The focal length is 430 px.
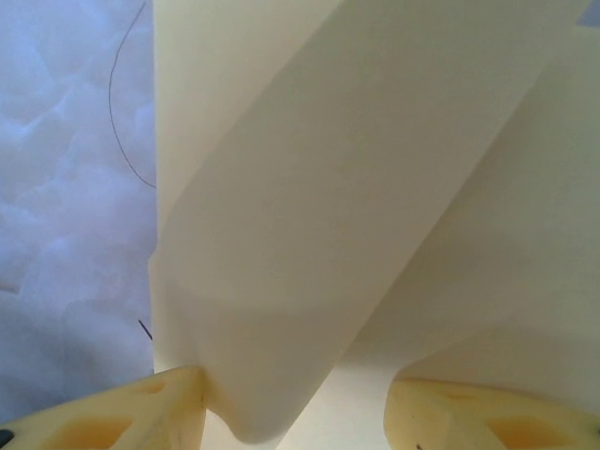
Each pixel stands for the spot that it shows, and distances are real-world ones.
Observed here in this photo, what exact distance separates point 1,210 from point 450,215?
10.9 cm

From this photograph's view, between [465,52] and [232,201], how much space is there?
0.152 ft

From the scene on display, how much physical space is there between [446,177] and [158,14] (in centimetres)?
5.7

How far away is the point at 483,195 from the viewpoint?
2.59 inches

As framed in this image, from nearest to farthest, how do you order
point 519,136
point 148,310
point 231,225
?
point 519,136
point 231,225
point 148,310

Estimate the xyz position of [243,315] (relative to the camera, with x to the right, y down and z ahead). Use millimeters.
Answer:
(-12, 18, 87)

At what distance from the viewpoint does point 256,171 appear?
0.254ft

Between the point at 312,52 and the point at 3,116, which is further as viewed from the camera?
the point at 3,116

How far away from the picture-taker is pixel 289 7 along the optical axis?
0.066 meters

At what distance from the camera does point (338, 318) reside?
8.3cm

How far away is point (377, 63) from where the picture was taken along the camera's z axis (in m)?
0.065

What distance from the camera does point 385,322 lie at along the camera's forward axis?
3.14 inches

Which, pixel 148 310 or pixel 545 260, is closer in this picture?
pixel 545 260

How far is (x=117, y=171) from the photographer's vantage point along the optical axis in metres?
0.090

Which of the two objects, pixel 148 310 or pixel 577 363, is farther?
pixel 148 310

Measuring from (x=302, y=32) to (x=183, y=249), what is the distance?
48 millimetres

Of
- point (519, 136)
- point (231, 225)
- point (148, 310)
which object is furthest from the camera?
point (148, 310)

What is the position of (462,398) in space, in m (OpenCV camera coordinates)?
(0.028, 0.030, 0.073)

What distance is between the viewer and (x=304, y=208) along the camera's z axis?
0.251ft

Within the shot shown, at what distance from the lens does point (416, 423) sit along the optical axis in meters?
0.080

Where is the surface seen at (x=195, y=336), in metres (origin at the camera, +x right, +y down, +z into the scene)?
(-0.023, 0.025, 0.094)

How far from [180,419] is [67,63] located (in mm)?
73
